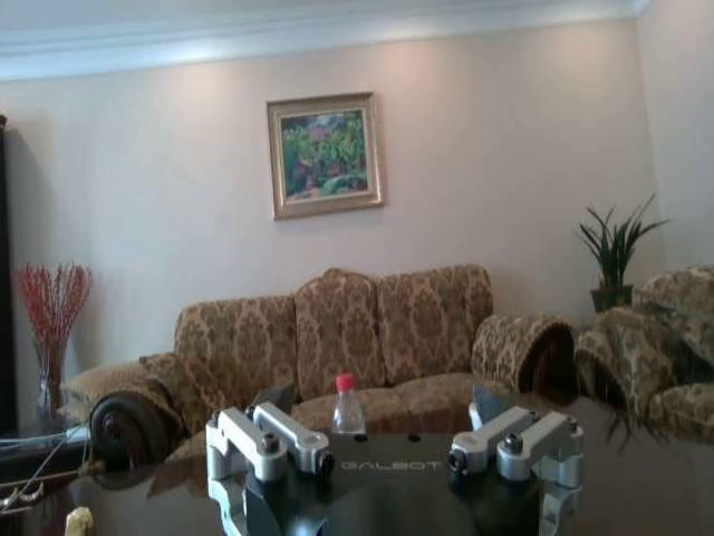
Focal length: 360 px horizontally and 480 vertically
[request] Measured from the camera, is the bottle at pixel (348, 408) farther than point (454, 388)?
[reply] no
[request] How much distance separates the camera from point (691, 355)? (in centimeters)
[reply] 140 centimeters
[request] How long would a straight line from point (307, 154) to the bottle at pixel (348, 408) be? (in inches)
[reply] 86 inches
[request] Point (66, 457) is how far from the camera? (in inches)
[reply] 64 inches
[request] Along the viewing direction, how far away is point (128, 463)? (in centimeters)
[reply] 161 centimeters
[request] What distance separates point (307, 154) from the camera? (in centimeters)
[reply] 265 centimeters
